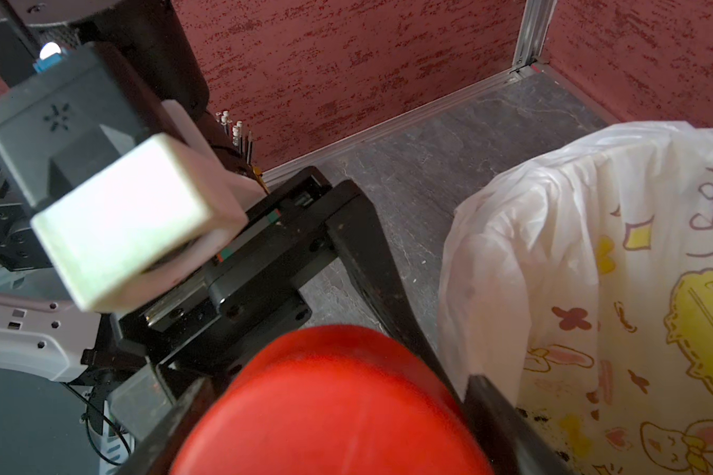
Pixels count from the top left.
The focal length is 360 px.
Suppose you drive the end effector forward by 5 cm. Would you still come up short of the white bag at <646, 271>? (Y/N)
Y

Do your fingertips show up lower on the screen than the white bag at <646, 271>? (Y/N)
Y

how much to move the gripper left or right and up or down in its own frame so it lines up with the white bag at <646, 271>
right: 19.1 cm; down: 4.7 cm

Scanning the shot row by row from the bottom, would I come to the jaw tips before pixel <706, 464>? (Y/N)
N

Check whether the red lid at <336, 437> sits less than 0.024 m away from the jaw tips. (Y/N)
N

